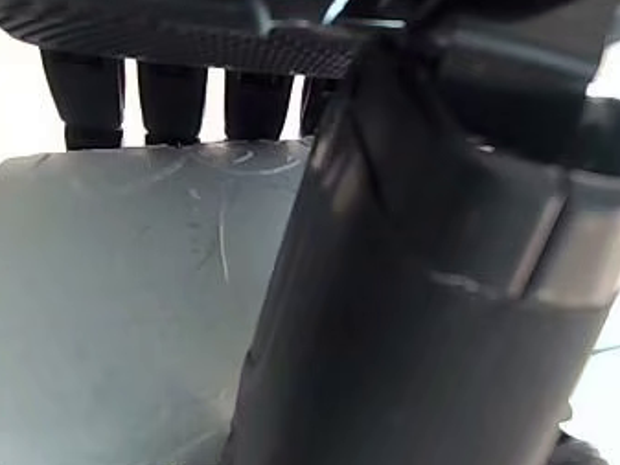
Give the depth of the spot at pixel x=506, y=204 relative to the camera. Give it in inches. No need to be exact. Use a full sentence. The z-distance from the camera to the spot at pixel x=506, y=204 is 2 in.
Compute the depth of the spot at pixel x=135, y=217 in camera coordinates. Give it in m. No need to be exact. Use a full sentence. The distance between the lens and the spot at pixel x=135, y=217 is 0.10 m.
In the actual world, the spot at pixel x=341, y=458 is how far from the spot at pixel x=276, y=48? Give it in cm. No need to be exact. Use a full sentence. The direct distance between the spot at pixel x=341, y=458 and the spot at pixel x=276, y=48 works out to 5 cm.
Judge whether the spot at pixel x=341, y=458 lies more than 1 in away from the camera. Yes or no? yes
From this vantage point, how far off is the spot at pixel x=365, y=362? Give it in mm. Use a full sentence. The z-distance from the camera to the spot at pixel x=365, y=362 is 57 mm.
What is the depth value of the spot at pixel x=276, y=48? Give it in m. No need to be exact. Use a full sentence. The estimated depth of the spot at pixel x=276, y=48 from the camera is 0.08 m.
